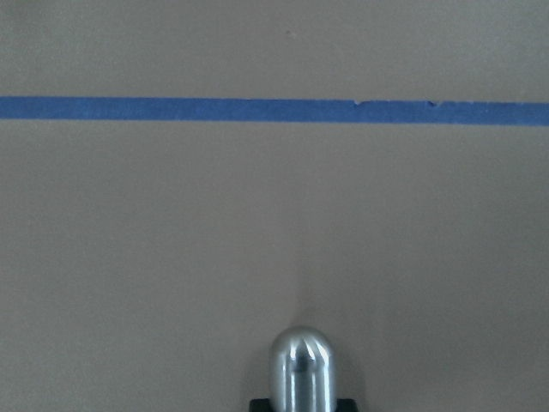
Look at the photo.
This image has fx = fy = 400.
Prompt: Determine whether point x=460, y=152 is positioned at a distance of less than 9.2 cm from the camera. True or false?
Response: False

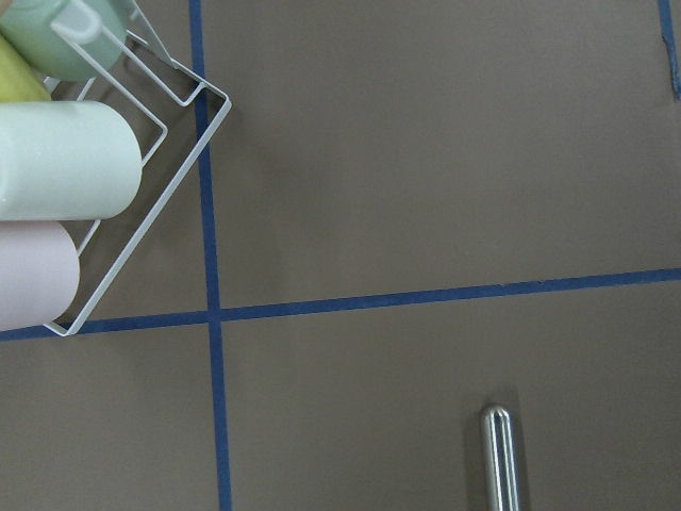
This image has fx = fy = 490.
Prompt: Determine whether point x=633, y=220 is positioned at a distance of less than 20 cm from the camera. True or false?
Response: False

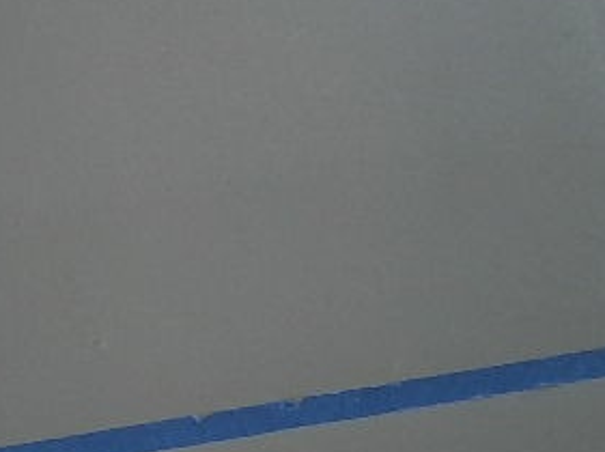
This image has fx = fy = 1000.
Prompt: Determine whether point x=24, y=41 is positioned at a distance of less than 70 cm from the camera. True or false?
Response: True

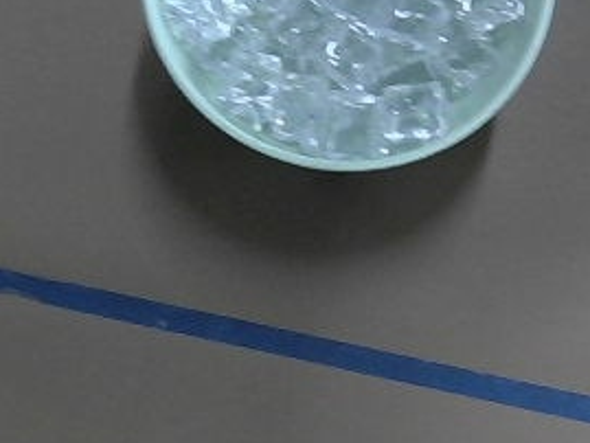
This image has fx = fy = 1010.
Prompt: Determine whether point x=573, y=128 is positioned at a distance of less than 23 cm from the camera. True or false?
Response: False

